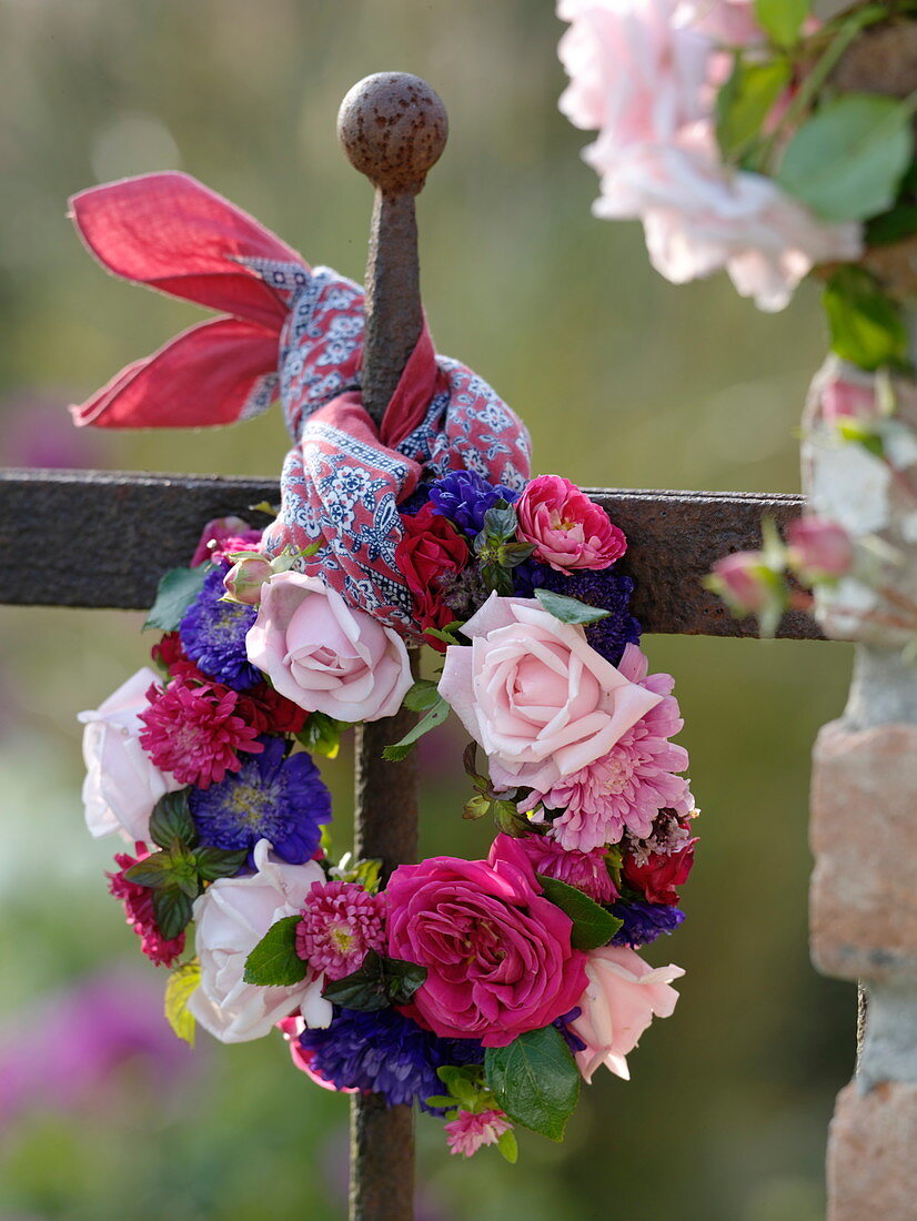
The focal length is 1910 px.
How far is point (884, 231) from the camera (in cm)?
59.9
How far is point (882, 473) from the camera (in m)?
0.60
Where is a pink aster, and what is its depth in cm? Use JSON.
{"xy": [623, 774], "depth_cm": 72.7}
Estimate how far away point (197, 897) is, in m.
0.79
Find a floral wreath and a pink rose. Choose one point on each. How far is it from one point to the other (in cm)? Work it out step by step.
Floral wreath: at (336, 664), depth ≈ 73.4 cm
Pink rose: at (537, 694), depth ≈ 71.2 cm
Gap across the image ≈ 7.7 cm
Depth gap = 73.4 - 71.2 = 2.2 cm
Straight-line distance = sqrt(gap across the image^2 + depth gap^2) = sqrt(7.7^2 + 2.2^2) = 8.0 cm
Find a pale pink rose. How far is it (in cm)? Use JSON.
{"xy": [717, 218], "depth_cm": 58.7}
